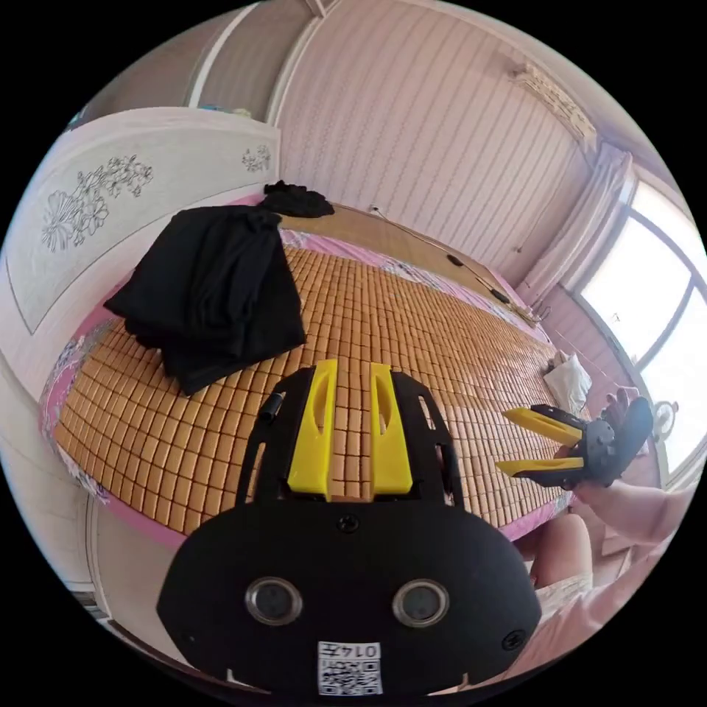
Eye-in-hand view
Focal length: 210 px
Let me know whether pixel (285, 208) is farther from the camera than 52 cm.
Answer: Yes.
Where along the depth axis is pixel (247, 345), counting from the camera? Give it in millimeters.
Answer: It's 297 mm away.
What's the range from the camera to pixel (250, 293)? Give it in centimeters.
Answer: Close to 30.2 cm.
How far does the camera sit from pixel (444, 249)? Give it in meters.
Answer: Maybe 1.493 m.
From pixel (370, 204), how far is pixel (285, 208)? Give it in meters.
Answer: I get 0.876 m.
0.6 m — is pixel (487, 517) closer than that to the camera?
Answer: Yes.
